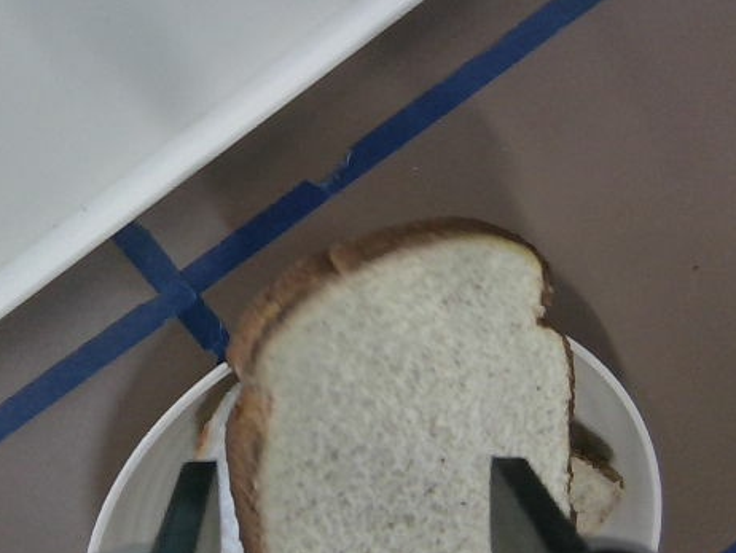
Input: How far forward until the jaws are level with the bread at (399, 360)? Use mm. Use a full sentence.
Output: Looking down the gripper's axis, the fingertips are behind the bread at (399, 360) by 44 millimetres.
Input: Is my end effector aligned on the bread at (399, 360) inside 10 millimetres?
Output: No.
